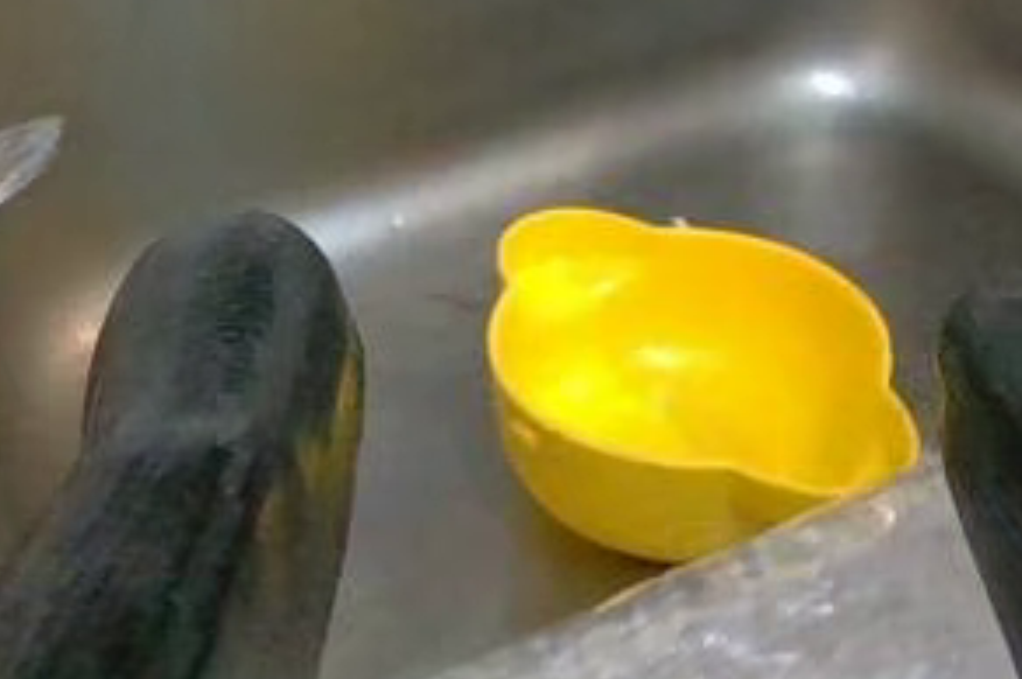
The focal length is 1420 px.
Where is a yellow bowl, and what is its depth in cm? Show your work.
Pixel: (687, 376)
Endpoints: (500, 421), (876, 309)
Span in the image = √((876 - 500)² + (421 - 309)²) = 392 px
Actual span ≈ 11.0 cm
Distance from the camera = focal length · actual span / span in the image = 1420 · 11.0 / 392 = 39.8 cm
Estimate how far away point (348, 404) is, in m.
0.092
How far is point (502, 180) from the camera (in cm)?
49.5
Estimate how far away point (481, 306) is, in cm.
45.5
